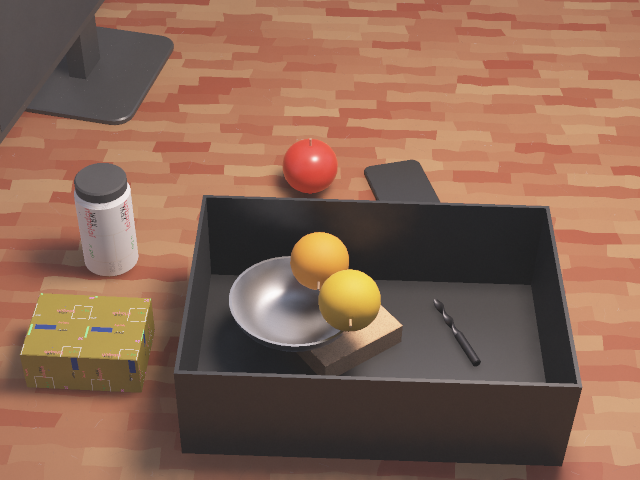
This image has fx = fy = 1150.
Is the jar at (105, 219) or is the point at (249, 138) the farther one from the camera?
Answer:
The point at (249, 138).
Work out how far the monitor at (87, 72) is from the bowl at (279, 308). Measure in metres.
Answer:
Around 0.6 m.
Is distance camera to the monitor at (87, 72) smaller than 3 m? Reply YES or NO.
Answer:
YES.
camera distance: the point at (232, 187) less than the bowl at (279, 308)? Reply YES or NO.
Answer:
NO.
